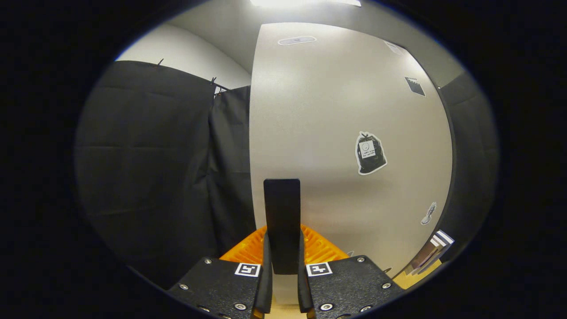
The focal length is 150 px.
- pixel x=313, y=143 observed depth: 5.6 inches.
- pixel x=333, y=80 observed depth: 5.2 inches.
- pixel x=357, y=81 observed depth: 5.0 inches.
- the handle at pixel x=281, y=222 observed depth: 4.5 inches.
- the cabinet door at pixel x=345, y=123 observed depth: 5.3 inches.
- pixel x=298, y=131 observed depth: 5.6 inches.
